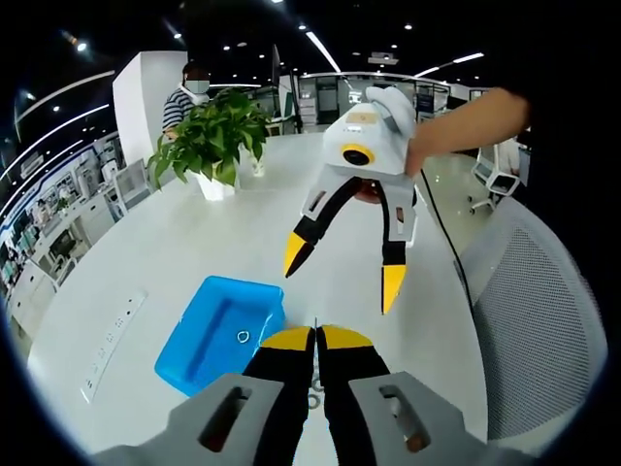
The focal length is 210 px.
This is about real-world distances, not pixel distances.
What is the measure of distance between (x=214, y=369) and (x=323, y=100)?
626.2 cm

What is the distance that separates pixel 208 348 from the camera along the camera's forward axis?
0.722 ft

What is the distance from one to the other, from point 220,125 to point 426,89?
6.101 m

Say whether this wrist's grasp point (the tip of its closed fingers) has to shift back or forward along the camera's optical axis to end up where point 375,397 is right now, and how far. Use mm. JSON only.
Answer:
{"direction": "back", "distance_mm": 71}

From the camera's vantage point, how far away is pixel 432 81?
381.0 cm

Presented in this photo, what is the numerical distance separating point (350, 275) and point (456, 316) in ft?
0.603

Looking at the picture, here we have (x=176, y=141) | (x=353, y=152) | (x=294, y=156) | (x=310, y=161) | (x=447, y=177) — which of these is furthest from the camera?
(x=447, y=177)

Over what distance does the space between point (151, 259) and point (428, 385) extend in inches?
23.13

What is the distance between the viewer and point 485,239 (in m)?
0.250

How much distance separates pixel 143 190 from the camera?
167.4cm

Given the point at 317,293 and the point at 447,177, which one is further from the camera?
the point at 447,177

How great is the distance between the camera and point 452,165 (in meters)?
3.188

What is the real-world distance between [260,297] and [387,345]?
17.7 centimetres

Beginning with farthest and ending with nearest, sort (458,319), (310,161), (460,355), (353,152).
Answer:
(310,161), (458,319), (460,355), (353,152)

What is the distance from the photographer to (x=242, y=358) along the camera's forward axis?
21.2 cm

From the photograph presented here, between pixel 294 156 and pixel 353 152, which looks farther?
pixel 294 156

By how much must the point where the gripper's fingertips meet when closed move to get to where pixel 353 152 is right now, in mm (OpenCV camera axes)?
(28, -123, 37)

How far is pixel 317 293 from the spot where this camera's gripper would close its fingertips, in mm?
184

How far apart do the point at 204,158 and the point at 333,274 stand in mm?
429

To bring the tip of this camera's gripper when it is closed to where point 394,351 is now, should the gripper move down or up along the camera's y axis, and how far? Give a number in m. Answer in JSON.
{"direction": "down", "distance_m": 0.087}

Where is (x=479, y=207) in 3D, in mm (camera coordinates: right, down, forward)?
(2042, -321, 1894)

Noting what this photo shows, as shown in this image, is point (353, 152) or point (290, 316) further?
point (290, 316)

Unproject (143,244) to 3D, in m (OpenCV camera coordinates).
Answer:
(-0.498, 0.032, 0.442)

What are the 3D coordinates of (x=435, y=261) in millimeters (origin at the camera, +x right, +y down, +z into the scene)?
(219, 51, 321)

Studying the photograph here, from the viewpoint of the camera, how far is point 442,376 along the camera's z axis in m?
0.164

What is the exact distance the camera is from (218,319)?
25.9 centimetres

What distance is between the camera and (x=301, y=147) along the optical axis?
1126 mm
